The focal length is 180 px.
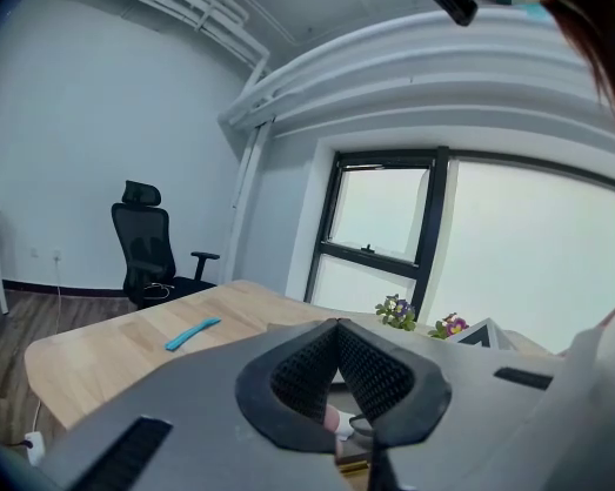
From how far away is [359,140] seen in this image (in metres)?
1.179

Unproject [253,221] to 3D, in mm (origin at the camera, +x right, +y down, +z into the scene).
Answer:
(-571, -249, 1840)

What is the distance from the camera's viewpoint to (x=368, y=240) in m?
1.324

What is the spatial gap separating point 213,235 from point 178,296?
1077mm

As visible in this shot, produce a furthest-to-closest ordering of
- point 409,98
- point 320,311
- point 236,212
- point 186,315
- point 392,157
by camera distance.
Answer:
point 236,212, point 392,157, point 409,98, point 320,311, point 186,315

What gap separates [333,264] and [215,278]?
136.1 cm

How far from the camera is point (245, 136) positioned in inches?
74.33

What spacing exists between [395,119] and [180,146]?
1927mm

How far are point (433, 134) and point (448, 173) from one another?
11.41 inches

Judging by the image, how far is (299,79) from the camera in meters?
0.945

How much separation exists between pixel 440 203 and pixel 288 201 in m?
1.156

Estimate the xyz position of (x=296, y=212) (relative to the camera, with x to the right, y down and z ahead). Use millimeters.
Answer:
(-87, -268, 1406)

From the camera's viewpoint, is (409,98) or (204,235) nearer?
(409,98)

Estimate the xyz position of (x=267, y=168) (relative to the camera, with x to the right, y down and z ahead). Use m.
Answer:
(-0.436, -0.807, 1.774)

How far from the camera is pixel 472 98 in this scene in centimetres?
55.1

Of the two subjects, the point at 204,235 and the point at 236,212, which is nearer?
the point at 236,212

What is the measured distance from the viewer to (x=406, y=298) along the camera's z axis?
1084mm

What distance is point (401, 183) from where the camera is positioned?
45.45 inches

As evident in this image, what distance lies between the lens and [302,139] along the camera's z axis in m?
1.449

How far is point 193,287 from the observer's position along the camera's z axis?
3.927 ft

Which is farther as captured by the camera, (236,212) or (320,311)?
(236,212)

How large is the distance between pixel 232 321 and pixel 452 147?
4.943 ft

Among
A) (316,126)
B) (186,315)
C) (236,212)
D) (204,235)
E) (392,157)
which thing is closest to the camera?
(186,315)
